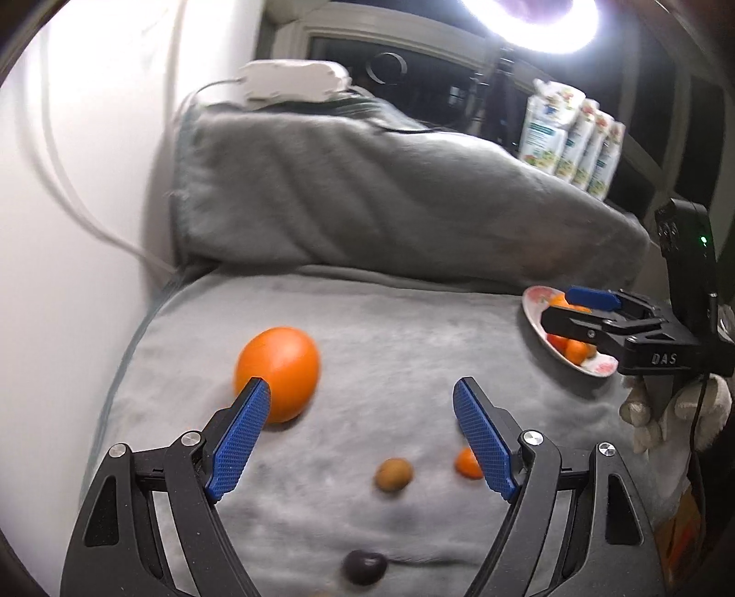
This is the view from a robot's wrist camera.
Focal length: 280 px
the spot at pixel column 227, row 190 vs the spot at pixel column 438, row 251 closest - the spot at pixel column 227, row 190
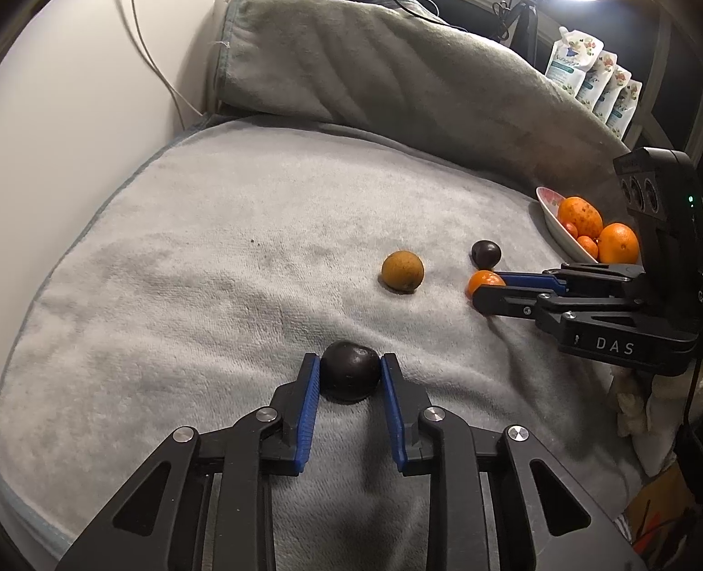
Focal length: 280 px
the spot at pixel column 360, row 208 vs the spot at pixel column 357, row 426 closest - the spot at pixel column 357, row 426
